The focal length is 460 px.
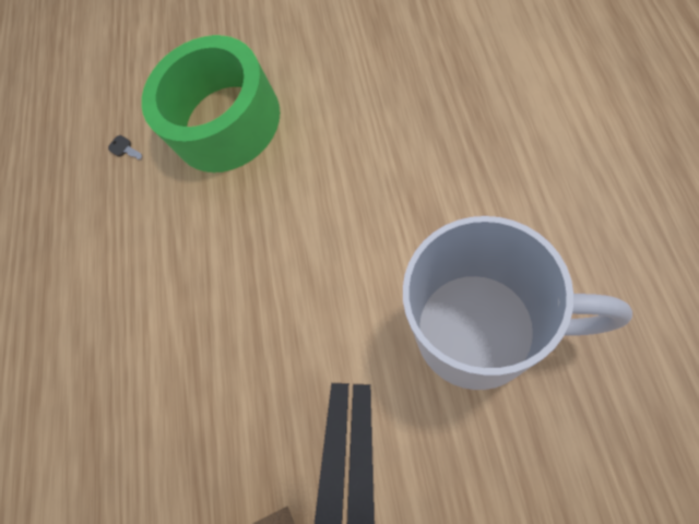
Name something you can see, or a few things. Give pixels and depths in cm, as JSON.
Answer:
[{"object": "mug", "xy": [496, 301], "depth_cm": 31.0}, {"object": "key", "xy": [123, 147], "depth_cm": 42.2}]

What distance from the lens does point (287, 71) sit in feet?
1.369

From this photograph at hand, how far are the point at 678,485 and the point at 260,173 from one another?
35.2cm

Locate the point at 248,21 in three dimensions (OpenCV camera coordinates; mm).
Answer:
(-98, -233, 448)

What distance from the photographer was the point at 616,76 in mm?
351

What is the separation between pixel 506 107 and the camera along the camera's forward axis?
0.361 m

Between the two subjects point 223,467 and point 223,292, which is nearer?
point 223,467

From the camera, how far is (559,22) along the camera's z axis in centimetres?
37.7

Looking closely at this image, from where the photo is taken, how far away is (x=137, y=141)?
426mm

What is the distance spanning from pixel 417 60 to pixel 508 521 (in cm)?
34.7

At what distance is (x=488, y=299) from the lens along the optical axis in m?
0.311

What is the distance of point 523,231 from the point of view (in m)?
0.227

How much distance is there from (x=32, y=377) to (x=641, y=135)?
49.7 cm

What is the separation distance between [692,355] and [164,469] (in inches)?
13.82

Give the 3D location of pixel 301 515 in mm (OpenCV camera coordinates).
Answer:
(-30, 162, 295)

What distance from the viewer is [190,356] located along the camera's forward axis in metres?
0.346

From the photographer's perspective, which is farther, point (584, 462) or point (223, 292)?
point (223, 292)

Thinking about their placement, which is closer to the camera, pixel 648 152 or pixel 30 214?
pixel 648 152
